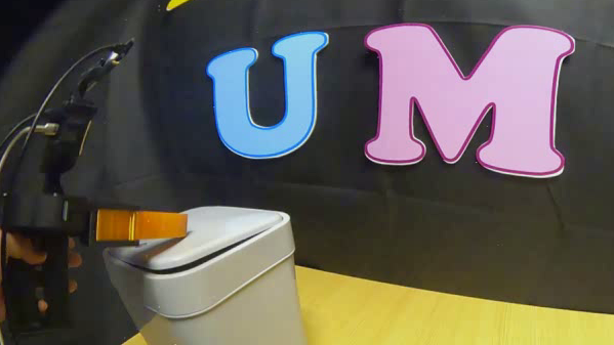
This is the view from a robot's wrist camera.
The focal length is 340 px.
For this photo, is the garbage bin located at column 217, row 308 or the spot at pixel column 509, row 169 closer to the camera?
the garbage bin located at column 217, row 308
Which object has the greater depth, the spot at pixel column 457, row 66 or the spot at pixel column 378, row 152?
the spot at pixel column 378, row 152
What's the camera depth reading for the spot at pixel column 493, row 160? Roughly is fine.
approximately 48 centimetres
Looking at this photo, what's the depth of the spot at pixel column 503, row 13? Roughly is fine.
approximately 43 centimetres
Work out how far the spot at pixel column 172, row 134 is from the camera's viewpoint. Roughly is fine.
approximately 85 centimetres
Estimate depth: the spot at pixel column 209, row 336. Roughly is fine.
approximately 30 centimetres
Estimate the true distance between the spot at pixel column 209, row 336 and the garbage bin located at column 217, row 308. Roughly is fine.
approximately 4 centimetres
